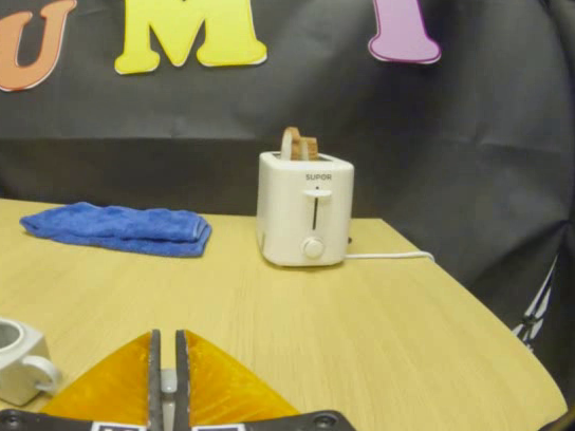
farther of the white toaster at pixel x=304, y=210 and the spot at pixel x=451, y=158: the spot at pixel x=451, y=158
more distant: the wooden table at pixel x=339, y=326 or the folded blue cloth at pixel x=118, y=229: the folded blue cloth
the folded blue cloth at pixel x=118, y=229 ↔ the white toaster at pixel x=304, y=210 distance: 31.3 cm
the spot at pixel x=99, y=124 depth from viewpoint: 65.1 cm
